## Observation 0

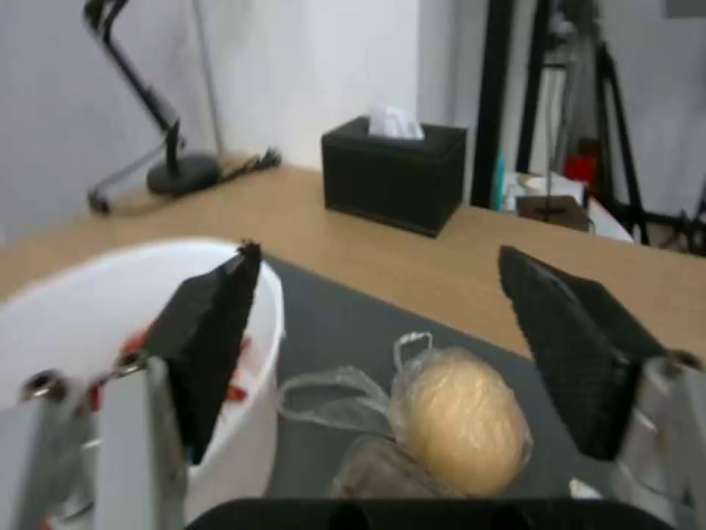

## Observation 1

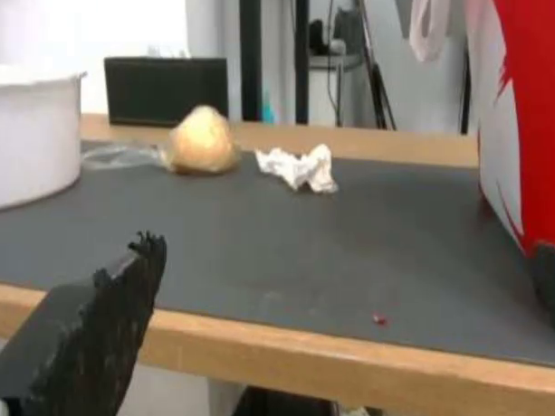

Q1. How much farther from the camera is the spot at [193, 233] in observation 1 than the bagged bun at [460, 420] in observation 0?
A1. 15.9 centimeters.

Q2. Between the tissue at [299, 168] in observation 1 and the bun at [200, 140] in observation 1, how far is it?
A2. 12.7 centimeters.

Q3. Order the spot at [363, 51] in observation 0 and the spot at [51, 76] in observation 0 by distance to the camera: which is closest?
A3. The spot at [363, 51] in observation 0.

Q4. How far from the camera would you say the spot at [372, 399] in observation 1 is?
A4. 24.7 centimeters.

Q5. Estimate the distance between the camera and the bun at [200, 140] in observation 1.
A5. 53.9 centimeters.

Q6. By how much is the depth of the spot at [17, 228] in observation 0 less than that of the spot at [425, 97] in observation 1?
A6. 218.1 centimeters.

